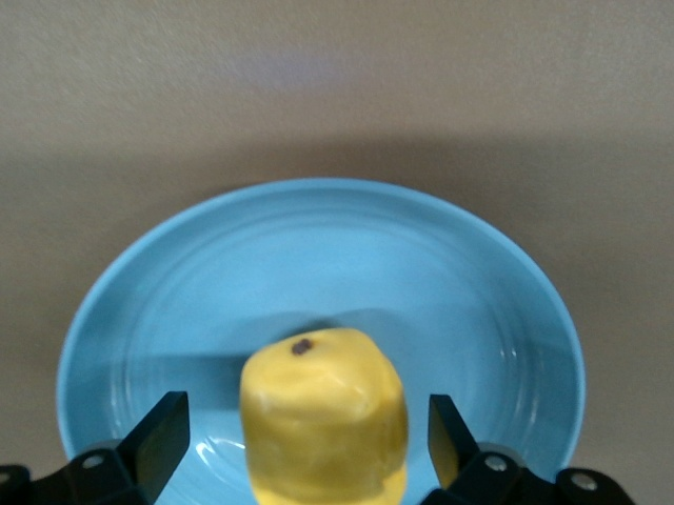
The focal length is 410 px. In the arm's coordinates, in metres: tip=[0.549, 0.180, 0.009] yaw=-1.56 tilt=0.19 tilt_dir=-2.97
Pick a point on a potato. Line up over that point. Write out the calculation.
Potato: pixel (324, 416)
Spot straight below the gripper: (312, 402)
Gap right in the image ~ 0.004 m
Gap up in the image ~ 0.014 m (measured parallel to the ground, though from here the point appears below the landing spot)
Image right, in the arm's axes = (cos(yaw), sin(yaw)) = (cos(-1.56), sin(-1.56)) = (0.011, -1.000)
Image up, in the arm's axes = (-sin(yaw), cos(yaw)) = (1.000, 0.011)
Move = gap right * image right + gap up * image up = 0.004 * (0.011, -1.000) + 0.014 * (1.000, 0.011) = (0.014, -0.004) m
Goal = tip + move = (0.549, 0.180) + (0.014, -0.004) = (0.563, 0.176) m
Distance to move = sqrt(0.014**2 + (-0.004)**2) = 0.015 m
Lined up before moving (within 0.02 m)? 0.015 < 0.02, so yes
